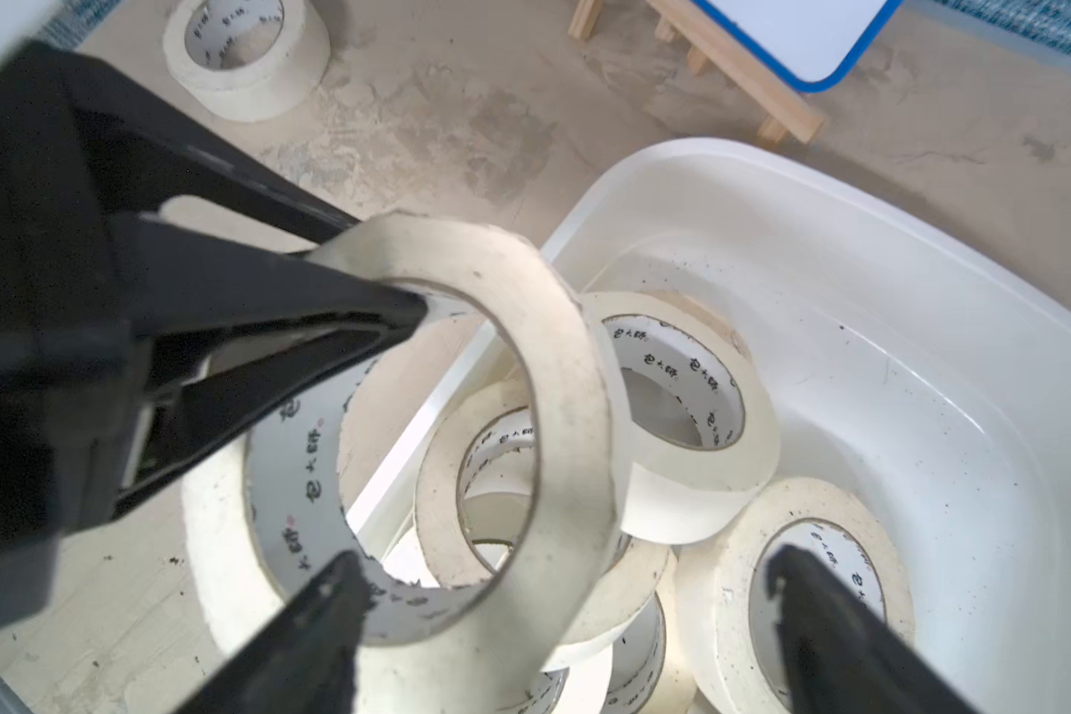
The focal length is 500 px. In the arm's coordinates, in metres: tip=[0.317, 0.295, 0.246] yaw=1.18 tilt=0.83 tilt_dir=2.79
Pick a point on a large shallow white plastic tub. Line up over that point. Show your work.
Large shallow white plastic tub: pixel (1038, 473)
Going straight down, the gripper lands at: (580, 574)
Error right in the picture ≈ 0.261 m
Error up in the picture ≈ 0.030 m
Picture right, in the arm's axes = (cos(yaw), sin(yaw)) = (cos(1.18), sin(1.18)) = (0.381, 0.925)
Picture up, in the arm's axes = (-sin(yaw), cos(yaw)) = (-0.925, 0.381)
Move = error right × picture right + error up × picture up = 0.261 × (0.381, 0.925) + 0.030 × (-0.925, 0.381) = (0.072, 0.253) m
New position = tip + move = (0.317, 0.295) + (0.072, 0.253) = (0.389, 0.548) m
Length of the move = √(0.072² + 0.253²) = 0.263 m
Lined up before moving (within 0.02 m)? 0.263 ≥ 0.02, so no
